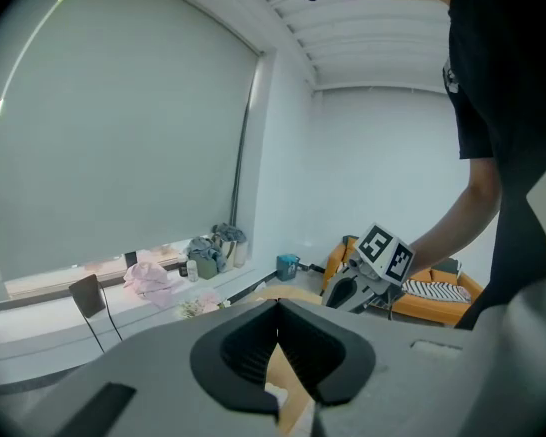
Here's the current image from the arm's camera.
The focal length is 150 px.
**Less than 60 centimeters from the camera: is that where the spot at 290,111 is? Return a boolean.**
False

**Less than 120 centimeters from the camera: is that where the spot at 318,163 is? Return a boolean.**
False

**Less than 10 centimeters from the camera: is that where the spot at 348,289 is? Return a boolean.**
False

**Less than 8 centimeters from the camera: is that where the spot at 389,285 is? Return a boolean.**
False

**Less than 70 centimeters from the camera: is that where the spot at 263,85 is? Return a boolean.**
False

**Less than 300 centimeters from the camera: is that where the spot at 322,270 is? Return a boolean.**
True

